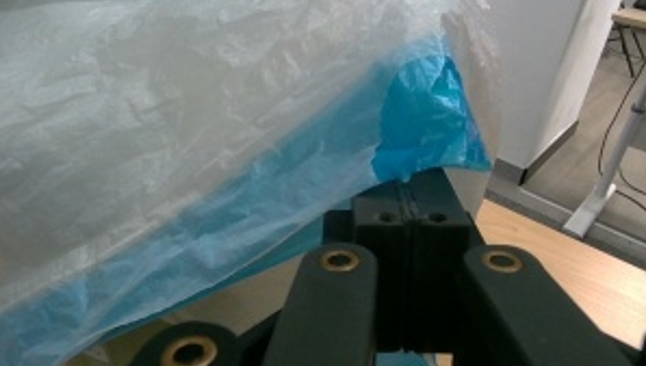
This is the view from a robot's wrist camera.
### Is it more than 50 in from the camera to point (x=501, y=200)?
Yes.

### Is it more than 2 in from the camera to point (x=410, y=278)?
Yes.

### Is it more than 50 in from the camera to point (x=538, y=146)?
Yes.

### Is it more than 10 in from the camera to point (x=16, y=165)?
No.

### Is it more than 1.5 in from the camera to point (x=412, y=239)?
Yes.

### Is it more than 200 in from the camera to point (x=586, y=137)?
No.

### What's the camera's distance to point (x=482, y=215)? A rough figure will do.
20 in.

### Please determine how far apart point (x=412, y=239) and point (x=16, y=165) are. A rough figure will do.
5 in.

